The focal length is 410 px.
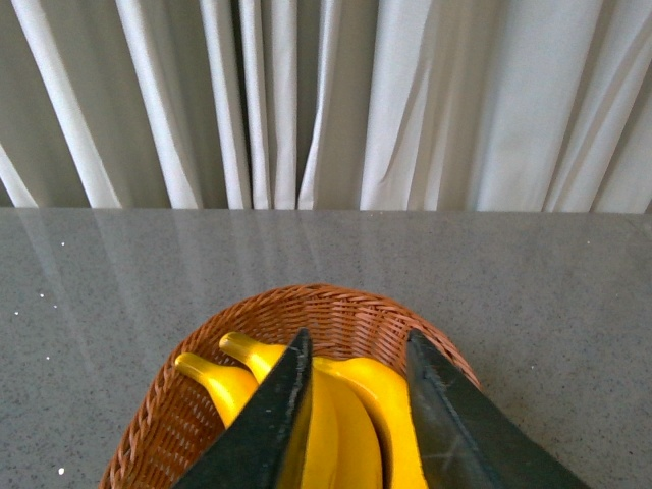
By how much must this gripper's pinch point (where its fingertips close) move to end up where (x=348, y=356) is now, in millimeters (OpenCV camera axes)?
(14, 79, 286)

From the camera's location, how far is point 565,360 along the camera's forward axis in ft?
1.304

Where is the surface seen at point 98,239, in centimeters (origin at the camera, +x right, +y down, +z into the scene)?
(-33.4, -1.4, 59.1)

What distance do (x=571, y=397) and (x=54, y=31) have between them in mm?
734

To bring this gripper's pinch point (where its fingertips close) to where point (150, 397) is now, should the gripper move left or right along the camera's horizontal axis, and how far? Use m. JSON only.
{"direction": "left", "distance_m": 0.135}

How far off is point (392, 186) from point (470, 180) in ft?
0.423

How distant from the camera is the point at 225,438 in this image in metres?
0.064

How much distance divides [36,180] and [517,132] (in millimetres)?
758

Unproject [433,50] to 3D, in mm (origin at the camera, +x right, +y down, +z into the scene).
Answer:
(132, -245, 496)

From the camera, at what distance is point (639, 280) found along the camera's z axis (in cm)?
50.5

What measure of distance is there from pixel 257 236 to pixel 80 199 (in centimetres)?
34.8

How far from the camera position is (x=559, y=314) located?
1.489 feet

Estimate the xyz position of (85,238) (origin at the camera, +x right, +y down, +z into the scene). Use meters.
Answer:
(-0.355, -0.015, 0.593)

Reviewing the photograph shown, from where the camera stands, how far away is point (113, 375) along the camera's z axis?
0.385 metres

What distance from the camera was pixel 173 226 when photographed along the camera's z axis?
2.053 ft

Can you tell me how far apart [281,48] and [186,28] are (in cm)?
14.4

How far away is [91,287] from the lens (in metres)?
0.498

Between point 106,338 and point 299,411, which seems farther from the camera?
point 106,338

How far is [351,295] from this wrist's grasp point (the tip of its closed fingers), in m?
0.277

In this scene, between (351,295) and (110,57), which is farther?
(110,57)

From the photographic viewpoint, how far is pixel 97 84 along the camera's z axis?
59.1 cm

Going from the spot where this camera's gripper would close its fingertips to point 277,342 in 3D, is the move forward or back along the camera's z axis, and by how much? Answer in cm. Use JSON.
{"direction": "forward", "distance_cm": 28.4}

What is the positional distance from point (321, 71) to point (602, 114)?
380 millimetres

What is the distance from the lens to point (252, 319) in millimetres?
369

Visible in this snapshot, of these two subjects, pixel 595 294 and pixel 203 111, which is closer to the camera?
pixel 595 294

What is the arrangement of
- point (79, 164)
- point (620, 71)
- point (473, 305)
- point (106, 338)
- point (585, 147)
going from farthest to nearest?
point (79, 164) > point (585, 147) > point (620, 71) > point (473, 305) > point (106, 338)

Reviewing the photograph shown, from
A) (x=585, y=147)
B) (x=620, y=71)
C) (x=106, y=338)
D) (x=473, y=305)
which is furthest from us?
(x=585, y=147)
